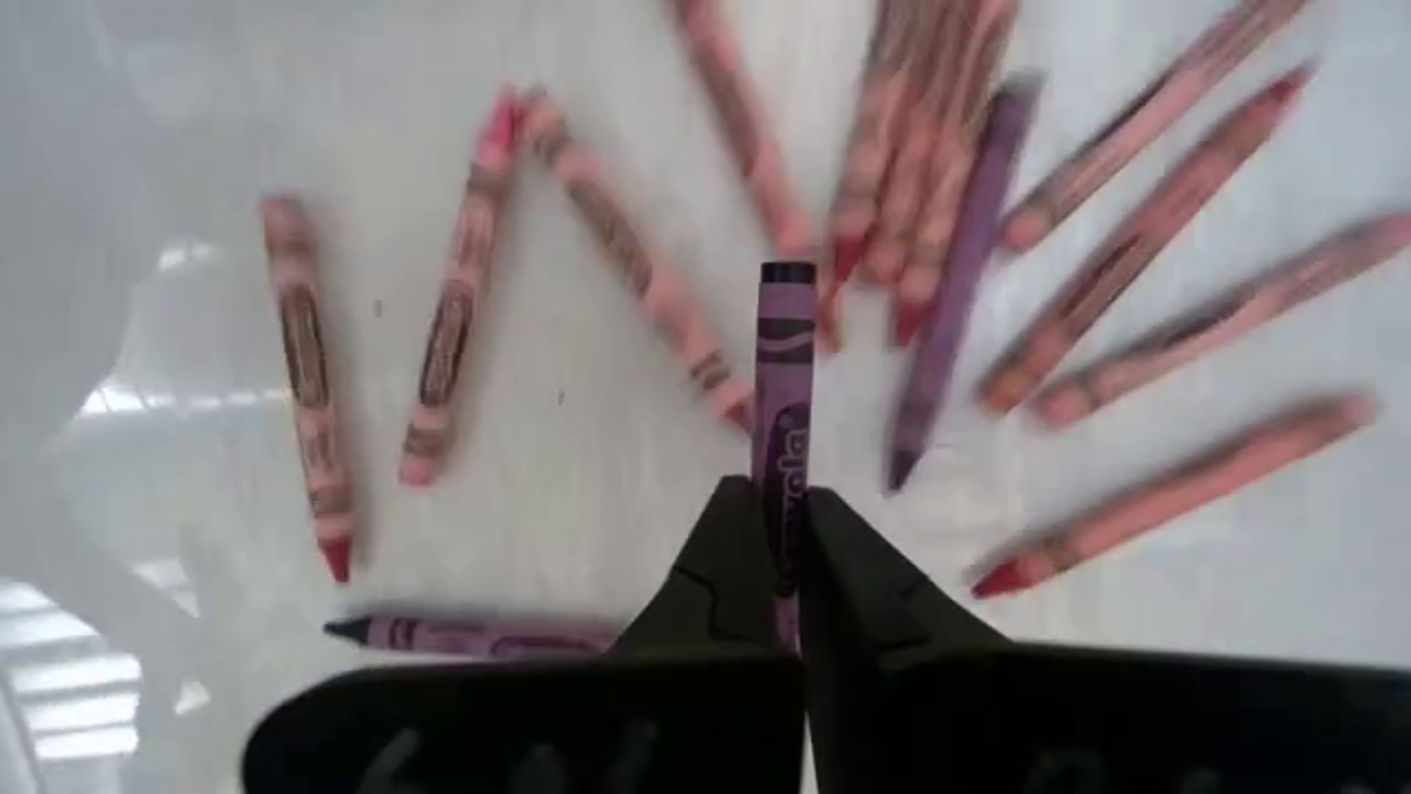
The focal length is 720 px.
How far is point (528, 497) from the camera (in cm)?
17.0
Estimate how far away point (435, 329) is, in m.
0.16
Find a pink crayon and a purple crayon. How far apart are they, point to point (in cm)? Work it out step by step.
Pink crayon: at (481, 206), depth ≈ 16.0 cm
Purple crayon: at (1010, 109), depth ≈ 15.1 cm
Offset in the image plane ≈ 11.7 cm
Depth offset = 16.0 - 15.1 = 0.9 cm
Straight-line distance = √(offset in the image plane² + depth offset²) = √(11.7² + 0.9²) = 11.7 cm
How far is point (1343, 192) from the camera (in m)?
0.15
